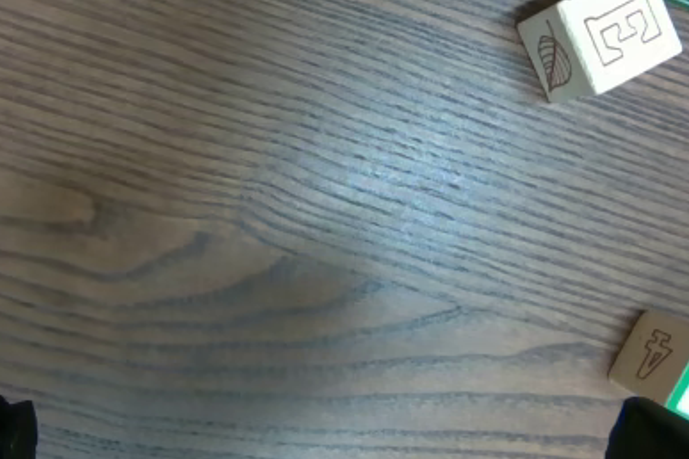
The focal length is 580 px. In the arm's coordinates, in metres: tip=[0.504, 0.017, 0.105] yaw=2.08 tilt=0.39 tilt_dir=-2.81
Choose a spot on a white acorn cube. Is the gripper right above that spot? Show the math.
White acorn cube: pixel (600, 38)
Going straight down, the gripper lands at: (272, 299)
Error right in the picture: about 0.096 m
Error up in the picture: about 0.086 m
Picture right, in the arm's axes = (cos(yaw), sin(yaw)) = (cos(2.08), sin(2.08)) = (-0.487, 0.873)
Picture up, in the arm's axes = (-sin(yaw), cos(yaw)) = (-0.873, -0.487)
Move = error right * picture right + error up * picture up = 0.096 * (-0.487, 0.873) + 0.086 * (-0.873, -0.487) = (-0.122, 0.042) m
New position = tip + move = (0.504, 0.017) + (-0.122, 0.042) = (0.382, 0.059) m
Length of the move = sqrt((-0.122)^2 + 0.042^2) = 0.129 m
Lined up (within 0.02 m)? 0.129 >= 0.02, so no
